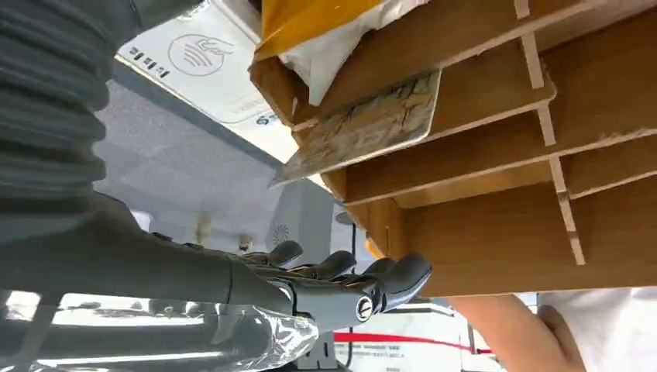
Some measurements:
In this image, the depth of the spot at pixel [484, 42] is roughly 110 millimetres.
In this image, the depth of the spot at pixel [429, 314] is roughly 5008 millimetres.
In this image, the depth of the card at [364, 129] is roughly 108 millimetres.
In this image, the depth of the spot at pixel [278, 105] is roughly 153 millimetres.
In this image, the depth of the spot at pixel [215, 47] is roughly 181 millimetres.
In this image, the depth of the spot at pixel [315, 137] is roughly 131 millimetres.
